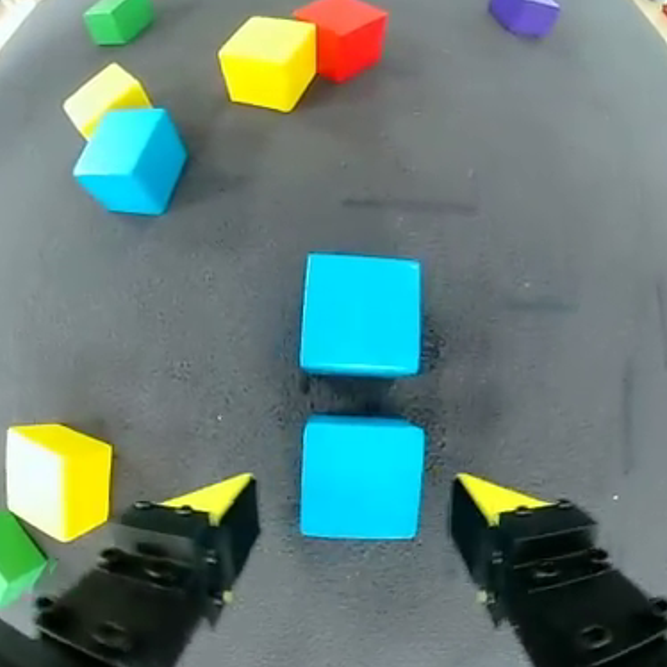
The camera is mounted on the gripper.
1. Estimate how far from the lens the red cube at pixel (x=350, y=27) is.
0.11 m
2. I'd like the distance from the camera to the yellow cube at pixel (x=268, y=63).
0.11 m
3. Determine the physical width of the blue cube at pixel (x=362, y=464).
0.03 m
